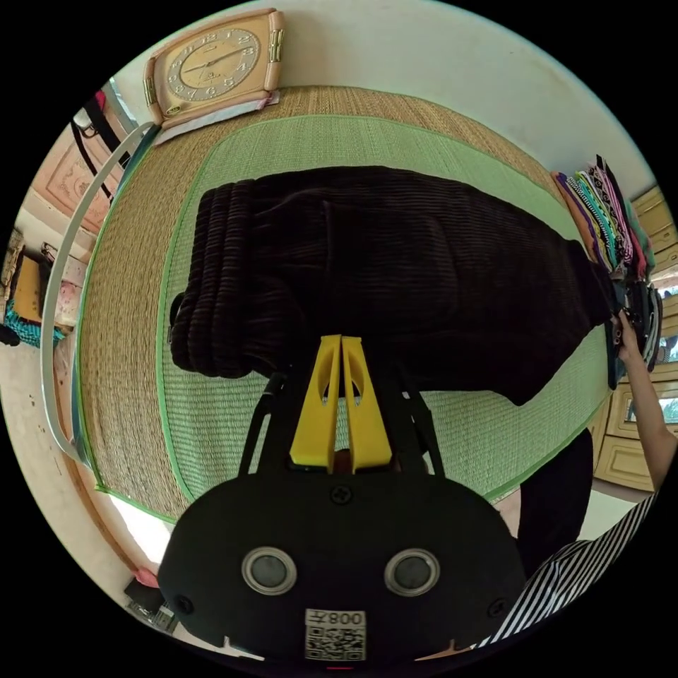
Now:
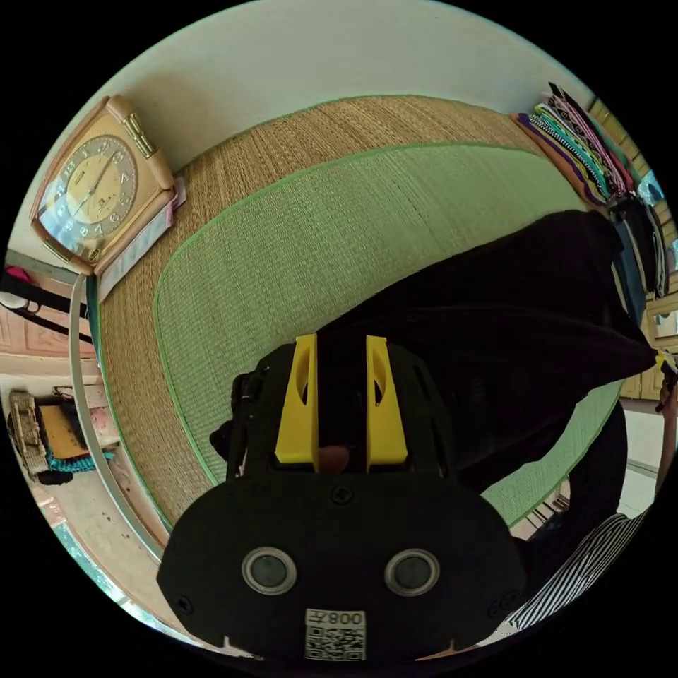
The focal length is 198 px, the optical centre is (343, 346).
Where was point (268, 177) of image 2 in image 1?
[349, 112]
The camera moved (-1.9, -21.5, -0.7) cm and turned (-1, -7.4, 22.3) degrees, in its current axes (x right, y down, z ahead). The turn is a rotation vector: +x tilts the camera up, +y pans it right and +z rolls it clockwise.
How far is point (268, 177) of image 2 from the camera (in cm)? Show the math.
In image 1: (349, 112)
Lens distortion: too large to triangulate
Estimated depth ≈ 27.9 cm
